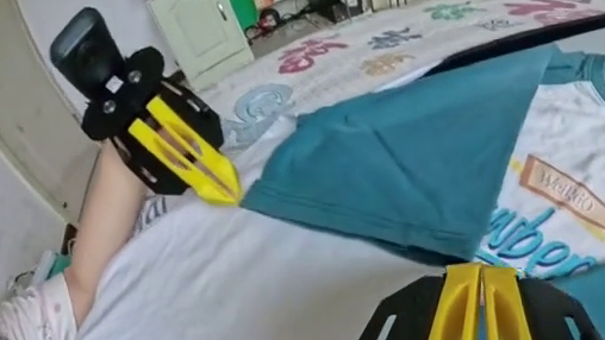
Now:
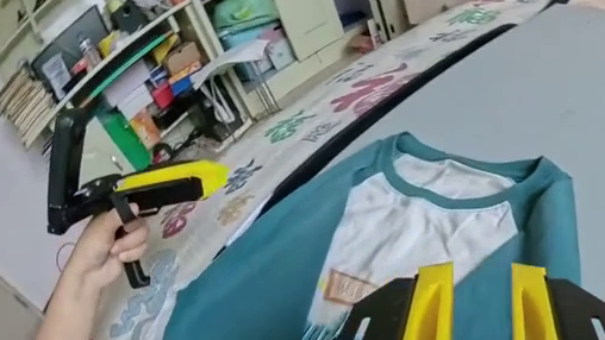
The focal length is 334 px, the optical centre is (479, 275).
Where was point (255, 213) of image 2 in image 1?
[416, 73]
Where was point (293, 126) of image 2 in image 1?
[459, 12]
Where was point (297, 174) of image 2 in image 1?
[471, 52]
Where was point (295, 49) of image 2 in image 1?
out of view
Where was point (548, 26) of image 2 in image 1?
out of view
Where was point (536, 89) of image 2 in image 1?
out of view
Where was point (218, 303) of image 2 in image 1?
[361, 146]
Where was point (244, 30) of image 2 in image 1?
out of view
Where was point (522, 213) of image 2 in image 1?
out of view
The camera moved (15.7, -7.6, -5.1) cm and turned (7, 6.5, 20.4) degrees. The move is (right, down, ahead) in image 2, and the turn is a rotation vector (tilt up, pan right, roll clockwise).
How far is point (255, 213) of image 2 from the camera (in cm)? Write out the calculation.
Match in image 1: (416, 73)
Lens distortion: too large to triangulate
Estimated depth ≈ 48.7 cm
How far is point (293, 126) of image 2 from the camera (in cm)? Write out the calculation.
Match in image 1: (459, 12)
Lens distortion: too large to triangulate
Estimated depth ≈ 69.7 cm
